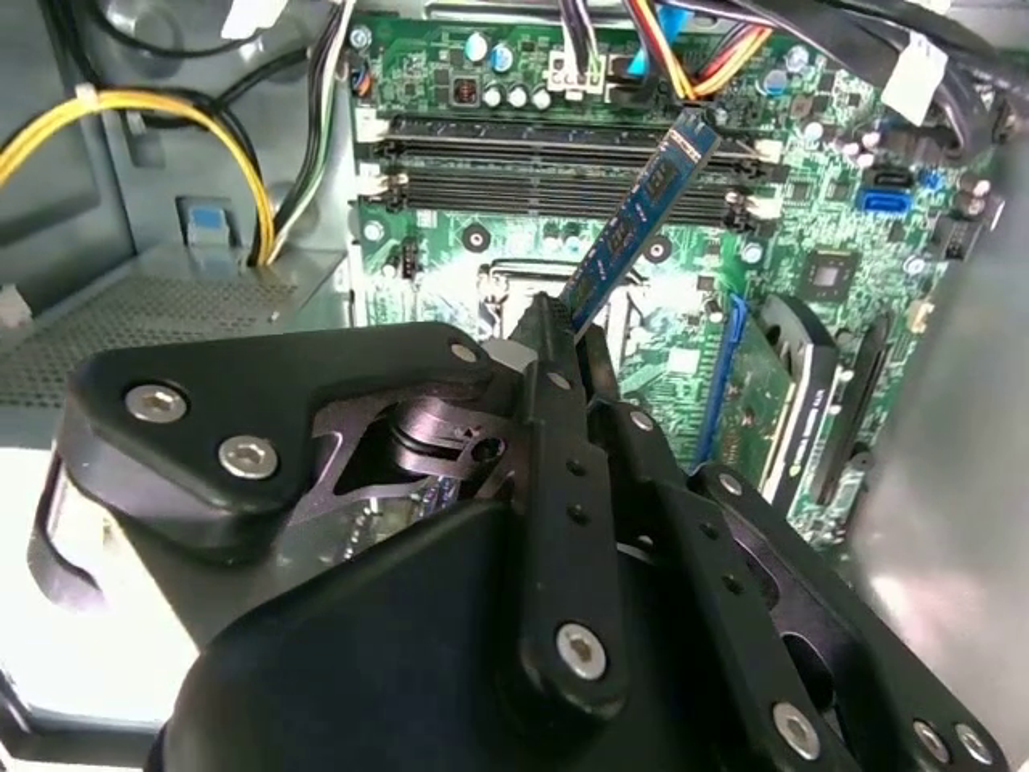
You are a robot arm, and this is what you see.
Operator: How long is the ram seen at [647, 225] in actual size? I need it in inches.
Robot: 2.2 inches
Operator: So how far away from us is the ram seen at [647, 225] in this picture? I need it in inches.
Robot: 5.9 inches
